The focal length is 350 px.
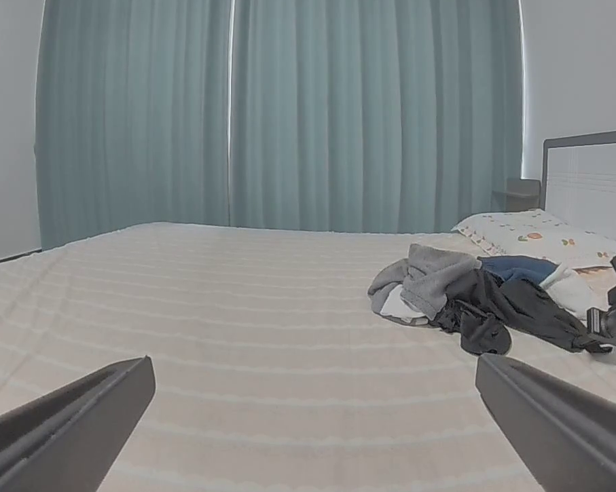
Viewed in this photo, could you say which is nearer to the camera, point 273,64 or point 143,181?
point 273,64

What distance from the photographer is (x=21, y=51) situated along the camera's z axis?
1857 millimetres

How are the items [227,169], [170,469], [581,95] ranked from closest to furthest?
[170,469], [581,95], [227,169]

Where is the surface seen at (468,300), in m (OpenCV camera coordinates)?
(0.336, 0.123, 0.710)

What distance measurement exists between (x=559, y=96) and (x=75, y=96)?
9.602 feet

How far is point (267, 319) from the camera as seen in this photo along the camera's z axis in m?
0.729

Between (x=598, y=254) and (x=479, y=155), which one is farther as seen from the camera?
(x=479, y=155)

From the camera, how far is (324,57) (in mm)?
1786

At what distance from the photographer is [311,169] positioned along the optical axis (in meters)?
1.950

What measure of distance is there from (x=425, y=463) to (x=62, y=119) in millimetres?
2804

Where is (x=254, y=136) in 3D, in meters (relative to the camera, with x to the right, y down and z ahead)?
(-0.313, -0.629, 1.951)

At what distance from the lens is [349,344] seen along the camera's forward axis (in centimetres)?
63.0

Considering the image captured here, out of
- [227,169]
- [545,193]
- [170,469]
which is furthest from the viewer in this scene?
[227,169]

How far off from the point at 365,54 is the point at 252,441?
1906 mm

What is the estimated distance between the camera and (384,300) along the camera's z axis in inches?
29.98

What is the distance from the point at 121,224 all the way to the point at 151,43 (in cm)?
121.9

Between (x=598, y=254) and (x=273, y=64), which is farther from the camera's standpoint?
(x=273, y=64)

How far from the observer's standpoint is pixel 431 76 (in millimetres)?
1728

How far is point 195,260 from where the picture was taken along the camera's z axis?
113.4 cm

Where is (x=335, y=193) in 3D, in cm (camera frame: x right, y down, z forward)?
(15.6, -29.6, 195.9)

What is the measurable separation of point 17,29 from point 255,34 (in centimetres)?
181.5

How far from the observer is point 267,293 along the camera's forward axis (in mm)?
875

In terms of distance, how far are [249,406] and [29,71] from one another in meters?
2.885
